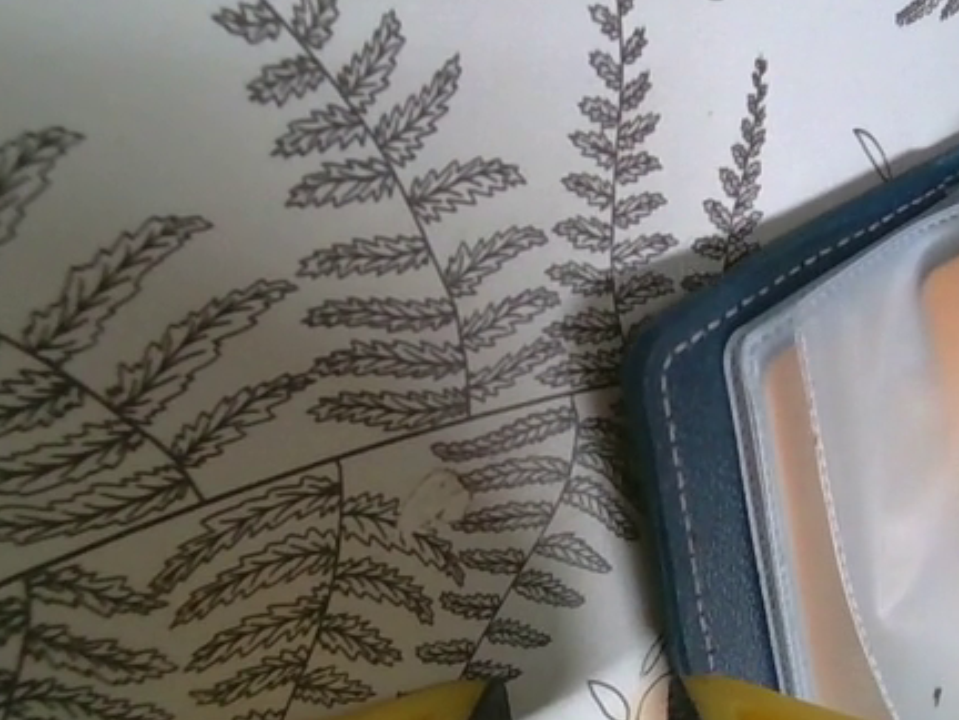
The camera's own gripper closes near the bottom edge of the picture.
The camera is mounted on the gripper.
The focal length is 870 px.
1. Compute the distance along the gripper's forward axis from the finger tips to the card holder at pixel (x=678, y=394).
Approximately 0.4 inches.
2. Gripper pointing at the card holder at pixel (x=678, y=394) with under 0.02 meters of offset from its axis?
No.
